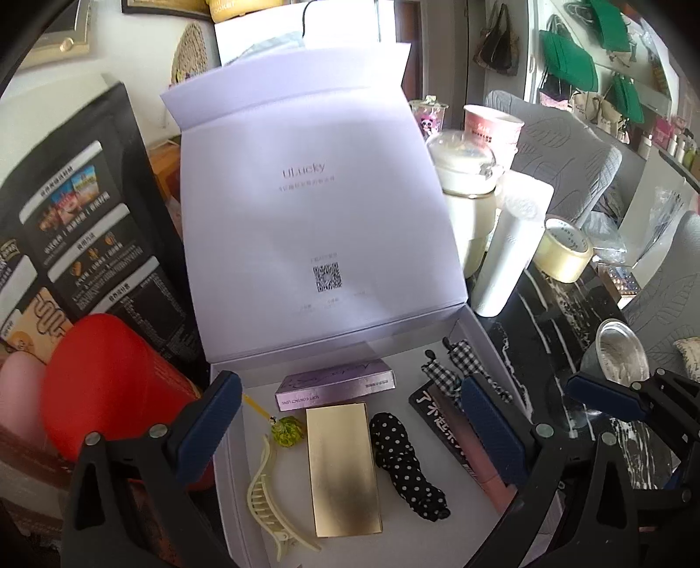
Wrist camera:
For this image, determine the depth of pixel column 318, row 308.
about 20.1cm
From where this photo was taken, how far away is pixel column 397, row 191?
about 20.5cm
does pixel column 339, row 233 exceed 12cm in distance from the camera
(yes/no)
yes
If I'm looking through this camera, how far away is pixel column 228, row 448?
about 16.7cm
